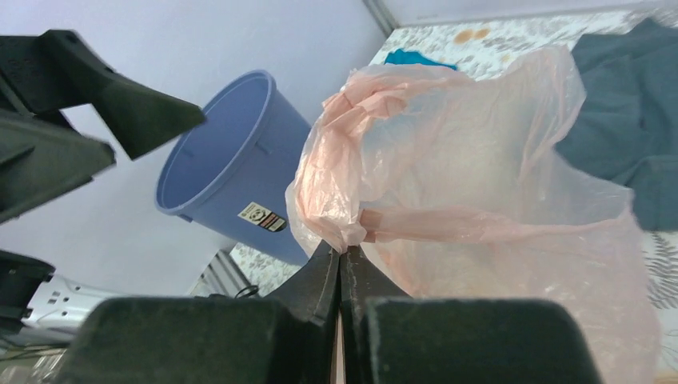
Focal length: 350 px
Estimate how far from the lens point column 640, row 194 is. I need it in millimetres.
Approx. 350 millimetres
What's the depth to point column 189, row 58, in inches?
Approx. 26.9 inches
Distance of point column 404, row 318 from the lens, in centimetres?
Approx. 3.2 centimetres
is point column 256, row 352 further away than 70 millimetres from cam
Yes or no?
No
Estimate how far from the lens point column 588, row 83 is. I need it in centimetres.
Approx. 45.0 centimetres
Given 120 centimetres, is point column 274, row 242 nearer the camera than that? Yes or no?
Yes
